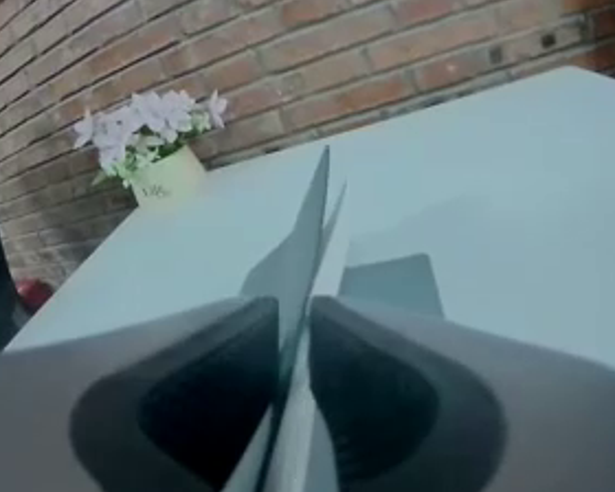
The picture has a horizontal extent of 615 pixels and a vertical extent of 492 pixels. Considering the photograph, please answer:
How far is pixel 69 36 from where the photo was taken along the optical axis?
493 mm

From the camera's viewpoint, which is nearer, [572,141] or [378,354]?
[378,354]

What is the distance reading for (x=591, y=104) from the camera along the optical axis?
320 mm

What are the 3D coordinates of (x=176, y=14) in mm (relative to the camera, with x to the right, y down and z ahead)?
(-239, -400, 462)

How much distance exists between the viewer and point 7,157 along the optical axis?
0.708m

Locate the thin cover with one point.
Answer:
(304, 222)

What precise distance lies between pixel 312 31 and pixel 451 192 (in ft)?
1.197

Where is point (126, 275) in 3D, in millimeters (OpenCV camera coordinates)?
(-222, 47, 393)

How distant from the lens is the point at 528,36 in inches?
17.29

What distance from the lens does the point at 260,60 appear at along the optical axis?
0.509 meters

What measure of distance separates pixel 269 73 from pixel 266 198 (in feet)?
0.827

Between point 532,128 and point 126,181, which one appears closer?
point 532,128

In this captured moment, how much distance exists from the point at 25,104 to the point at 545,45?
1.152 metres

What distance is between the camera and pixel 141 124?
421 millimetres

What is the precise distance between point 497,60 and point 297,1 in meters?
0.371

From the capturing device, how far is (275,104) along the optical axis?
0.559 metres

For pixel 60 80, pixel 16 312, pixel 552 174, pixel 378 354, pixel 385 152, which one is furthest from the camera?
pixel 16 312

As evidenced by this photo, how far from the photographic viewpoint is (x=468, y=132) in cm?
38.9
